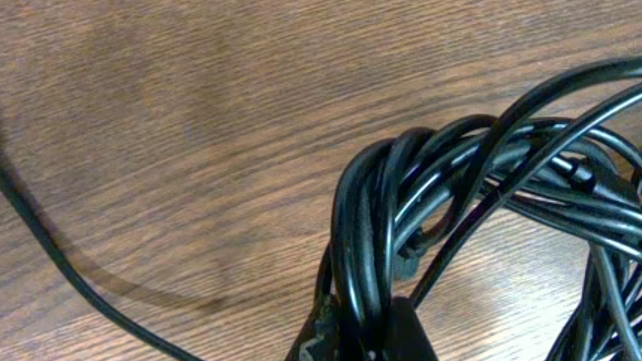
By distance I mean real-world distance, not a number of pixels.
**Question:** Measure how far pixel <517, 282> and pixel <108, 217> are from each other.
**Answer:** About 15 centimeters apart.

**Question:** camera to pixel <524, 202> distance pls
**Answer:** 11 centimeters, roughly.

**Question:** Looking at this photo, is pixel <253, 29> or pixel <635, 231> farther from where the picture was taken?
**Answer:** pixel <253, 29>

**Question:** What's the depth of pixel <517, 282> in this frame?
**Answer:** Roughly 18 centimeters.

